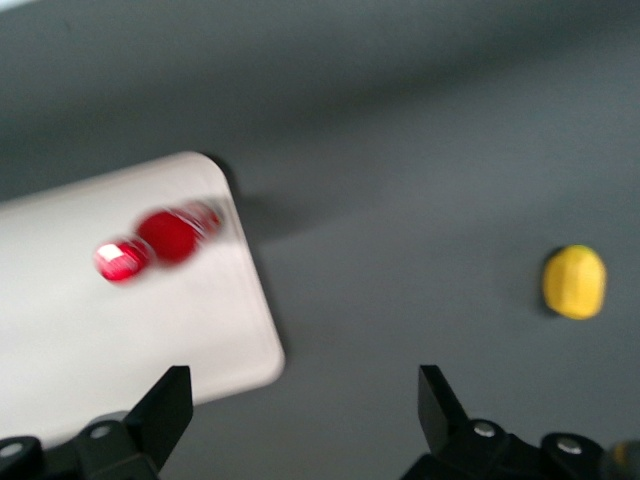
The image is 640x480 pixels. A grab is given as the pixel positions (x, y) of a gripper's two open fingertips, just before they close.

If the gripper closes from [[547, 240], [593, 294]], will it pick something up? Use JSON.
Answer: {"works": true}

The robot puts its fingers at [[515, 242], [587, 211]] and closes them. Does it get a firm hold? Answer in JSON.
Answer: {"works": false, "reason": "misses"}

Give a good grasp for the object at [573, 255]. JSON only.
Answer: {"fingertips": [[554, 315], [571, 238]]}

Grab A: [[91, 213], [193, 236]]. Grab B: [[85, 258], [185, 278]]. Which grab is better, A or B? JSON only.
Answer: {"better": "B", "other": "slips"}

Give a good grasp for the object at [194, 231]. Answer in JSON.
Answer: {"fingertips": [[132, 214], [170, 278]]}

